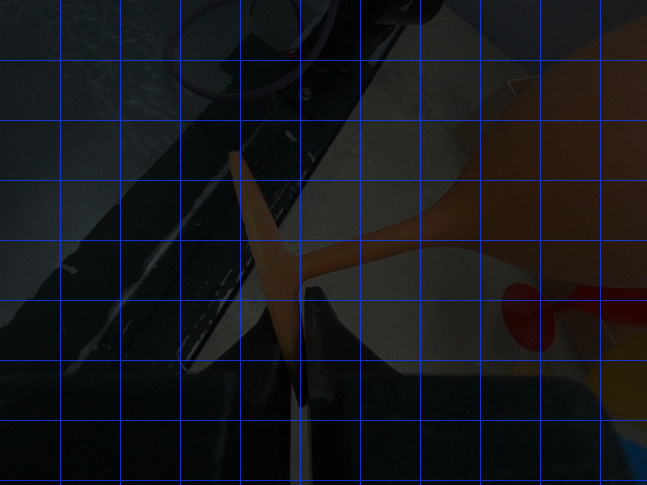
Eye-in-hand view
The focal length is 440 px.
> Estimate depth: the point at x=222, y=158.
about 38.0 centimetres
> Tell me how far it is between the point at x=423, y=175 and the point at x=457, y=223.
about 38.1 centimetres
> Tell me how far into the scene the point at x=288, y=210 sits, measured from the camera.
about 39.6 centimetres
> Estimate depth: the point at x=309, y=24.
about 49.9 centimetres
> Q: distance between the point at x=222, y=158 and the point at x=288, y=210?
about 7.4 centimetres
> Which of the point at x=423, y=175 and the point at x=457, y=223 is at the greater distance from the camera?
the point at x=423, y=175
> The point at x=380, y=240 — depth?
about 12.7 centimetres
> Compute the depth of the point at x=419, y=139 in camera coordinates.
about 51.2 centimetres
